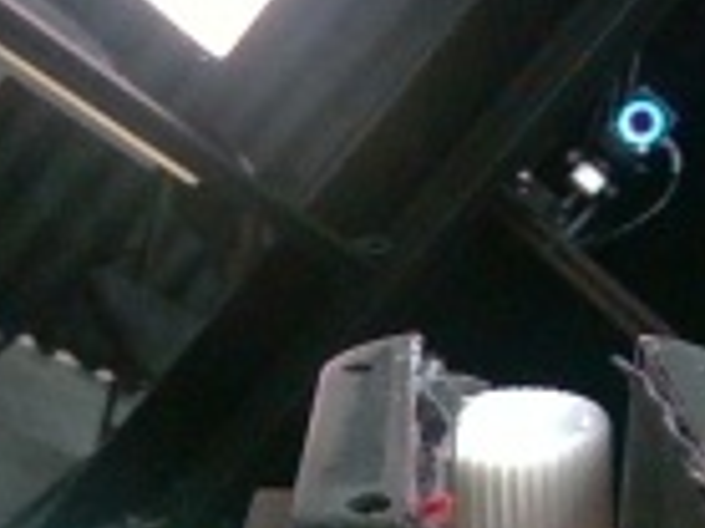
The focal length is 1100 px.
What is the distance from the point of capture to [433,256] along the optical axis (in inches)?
61.30

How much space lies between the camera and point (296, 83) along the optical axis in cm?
260.3

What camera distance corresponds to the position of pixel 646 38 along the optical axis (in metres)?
1.543

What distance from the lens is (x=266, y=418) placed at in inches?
63.58

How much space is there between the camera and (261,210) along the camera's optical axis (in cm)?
146.1

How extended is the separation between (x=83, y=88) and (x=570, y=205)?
0.664 metres

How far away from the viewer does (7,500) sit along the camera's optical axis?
6.622ft

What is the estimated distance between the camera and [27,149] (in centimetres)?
241.7

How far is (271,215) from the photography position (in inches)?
57.71

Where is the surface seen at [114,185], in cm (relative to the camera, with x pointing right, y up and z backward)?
(-52.6, 16.6, -253.2)

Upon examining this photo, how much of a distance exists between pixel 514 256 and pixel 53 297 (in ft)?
4.698

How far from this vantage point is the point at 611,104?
153.3 centimetres

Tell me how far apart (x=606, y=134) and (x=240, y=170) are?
502mm

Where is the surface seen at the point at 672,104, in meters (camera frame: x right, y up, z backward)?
(0.432, 0.213, -1.496)

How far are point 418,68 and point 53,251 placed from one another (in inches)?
50.63

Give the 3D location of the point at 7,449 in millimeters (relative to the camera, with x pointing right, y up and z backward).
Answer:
(-677, -369, -2188)
